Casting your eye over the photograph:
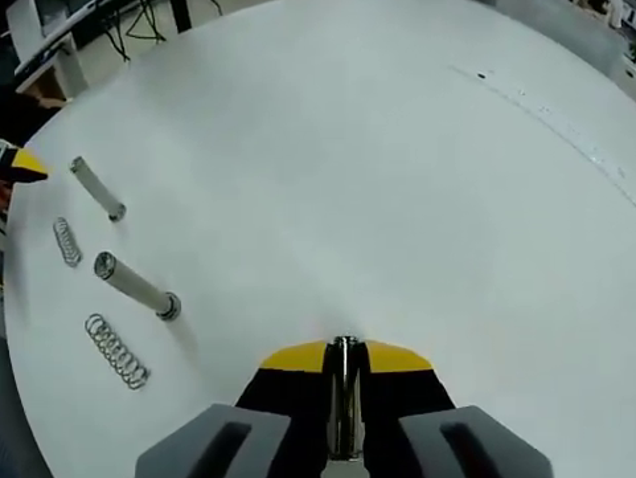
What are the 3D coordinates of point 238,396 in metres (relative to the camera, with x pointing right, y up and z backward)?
(-0.039, -0.075, -0.115)

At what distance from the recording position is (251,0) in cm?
295.5

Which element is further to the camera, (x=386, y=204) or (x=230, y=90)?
(x=230, y=90)

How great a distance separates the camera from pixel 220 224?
16.5cm

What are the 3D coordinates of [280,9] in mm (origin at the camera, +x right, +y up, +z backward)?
(-81, 443, -410)

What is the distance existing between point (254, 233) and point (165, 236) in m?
0.062

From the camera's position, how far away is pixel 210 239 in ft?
0.525

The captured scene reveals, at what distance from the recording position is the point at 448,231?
6.08 inches

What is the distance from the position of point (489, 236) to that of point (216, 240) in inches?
6.58

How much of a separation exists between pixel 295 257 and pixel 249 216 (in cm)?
4.1

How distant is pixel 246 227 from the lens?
16.3cm

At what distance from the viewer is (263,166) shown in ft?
0.616

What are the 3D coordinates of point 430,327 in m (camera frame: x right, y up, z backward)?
(0.055, -0.045, -0.127)

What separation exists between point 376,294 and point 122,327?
150 millimetres

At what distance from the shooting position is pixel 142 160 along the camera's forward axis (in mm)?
203

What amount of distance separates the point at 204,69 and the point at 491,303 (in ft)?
1.233

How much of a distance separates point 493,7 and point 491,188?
0.945 meters

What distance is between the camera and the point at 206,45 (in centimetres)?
33.3

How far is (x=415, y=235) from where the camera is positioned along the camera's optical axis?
15.4 centimetres

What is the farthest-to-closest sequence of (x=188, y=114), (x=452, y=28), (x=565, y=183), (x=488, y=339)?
(x=452, y=28) → (x=188, y=114) → (x=565, y=183) → (x=488, y=339)

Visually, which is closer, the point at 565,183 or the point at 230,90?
the point at 565,183

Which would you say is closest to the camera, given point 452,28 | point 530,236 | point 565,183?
point 530,236
